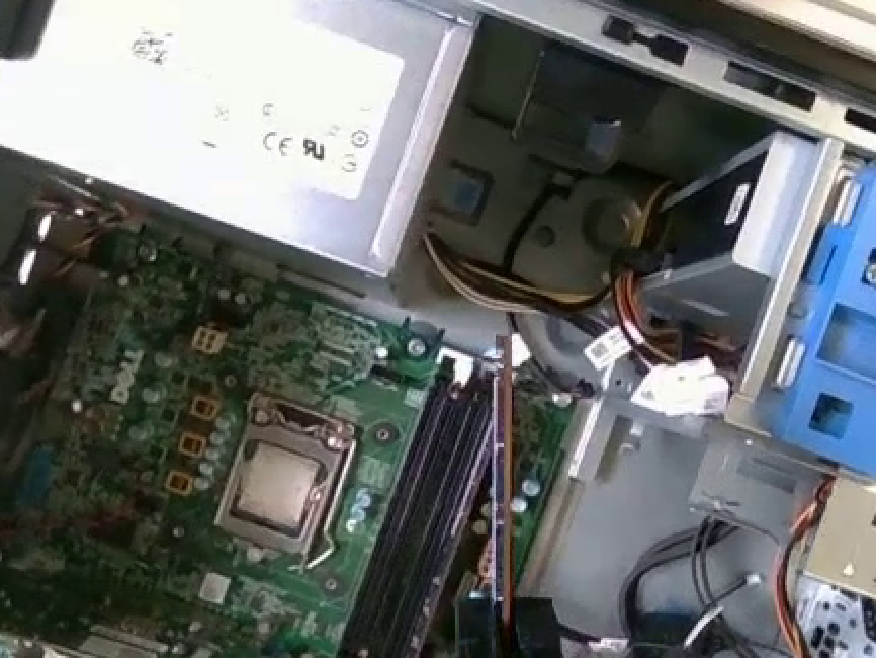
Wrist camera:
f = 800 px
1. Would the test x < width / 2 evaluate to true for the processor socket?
yes
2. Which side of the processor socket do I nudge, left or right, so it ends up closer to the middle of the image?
left
